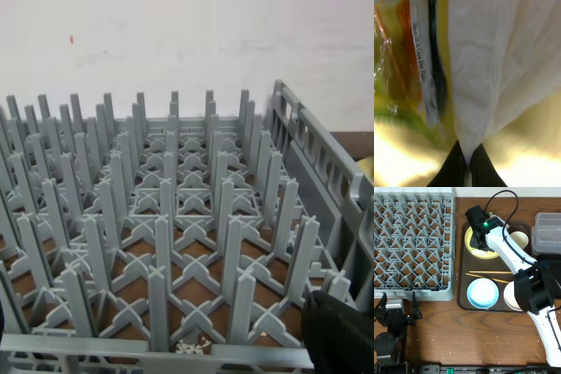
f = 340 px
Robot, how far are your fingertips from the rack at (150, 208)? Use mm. 295 millimeters
